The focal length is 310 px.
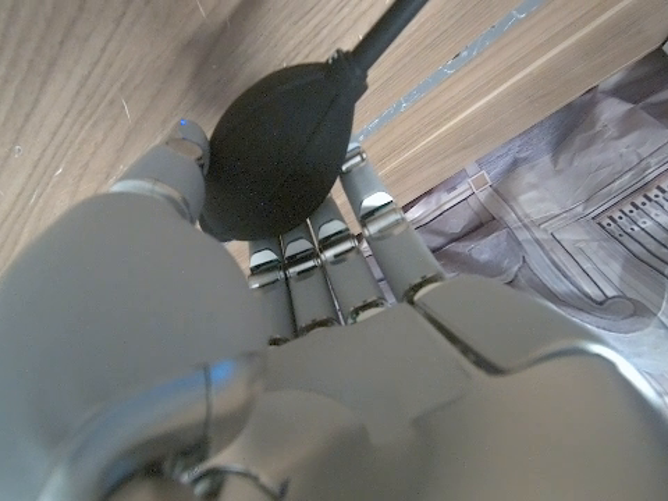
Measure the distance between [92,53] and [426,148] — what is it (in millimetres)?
342

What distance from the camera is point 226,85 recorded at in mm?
187

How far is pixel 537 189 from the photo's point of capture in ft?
1.635

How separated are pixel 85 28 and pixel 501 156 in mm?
545

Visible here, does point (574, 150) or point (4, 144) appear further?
point (574, 150)

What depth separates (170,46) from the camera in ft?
0.500

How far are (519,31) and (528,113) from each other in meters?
0.193

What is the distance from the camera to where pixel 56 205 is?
0.200 m

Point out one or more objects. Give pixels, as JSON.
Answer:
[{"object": "black air blower", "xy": [272, 155]}]

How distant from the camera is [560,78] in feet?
1.298

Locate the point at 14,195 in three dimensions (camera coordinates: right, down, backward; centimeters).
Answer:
(-20.6, -3.3, -17.9)

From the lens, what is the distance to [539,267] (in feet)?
1.508

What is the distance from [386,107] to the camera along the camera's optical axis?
0.285 meters

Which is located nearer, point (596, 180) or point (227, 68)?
point (227, 68)

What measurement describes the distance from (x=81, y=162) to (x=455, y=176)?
501 mm

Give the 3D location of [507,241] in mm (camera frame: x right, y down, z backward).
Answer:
(249, -11, -488)

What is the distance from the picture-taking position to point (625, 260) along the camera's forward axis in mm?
436
